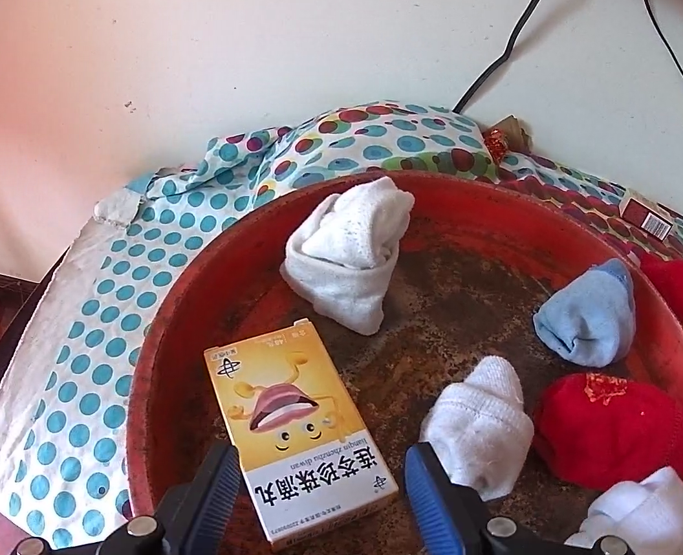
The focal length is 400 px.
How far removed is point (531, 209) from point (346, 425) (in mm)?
213

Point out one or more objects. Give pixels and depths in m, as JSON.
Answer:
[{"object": "round red tray", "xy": [160, 336], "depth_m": 0.154}, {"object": "light blue sock", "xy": [586, 317], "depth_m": 0.188}, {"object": "red sock", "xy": [619, 433], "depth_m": 0.139}, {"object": "yellow box", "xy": [295, 420], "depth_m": 0.142}]

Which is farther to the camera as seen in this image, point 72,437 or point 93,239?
point 93,239

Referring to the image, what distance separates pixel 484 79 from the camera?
384 mm

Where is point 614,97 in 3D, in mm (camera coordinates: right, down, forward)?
(313, -223, 346)

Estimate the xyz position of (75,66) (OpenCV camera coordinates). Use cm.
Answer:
(-38.7, -34.2, 44.2)

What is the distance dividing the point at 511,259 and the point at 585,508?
17.7 cm

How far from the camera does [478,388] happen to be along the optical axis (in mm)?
157

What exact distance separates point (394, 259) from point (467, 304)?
7.5 cm

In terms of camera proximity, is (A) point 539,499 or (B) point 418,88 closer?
(A) point 539,499

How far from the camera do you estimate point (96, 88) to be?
470 mm

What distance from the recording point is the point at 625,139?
37.3 cm

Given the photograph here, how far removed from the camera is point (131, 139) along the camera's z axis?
530mm

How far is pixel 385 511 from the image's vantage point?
14.6cm

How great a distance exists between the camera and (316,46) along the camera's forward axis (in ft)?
1.319

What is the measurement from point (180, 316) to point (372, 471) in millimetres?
107

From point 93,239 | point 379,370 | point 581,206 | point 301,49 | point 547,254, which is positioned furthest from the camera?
point 93,239

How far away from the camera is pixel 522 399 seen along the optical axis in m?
0.157
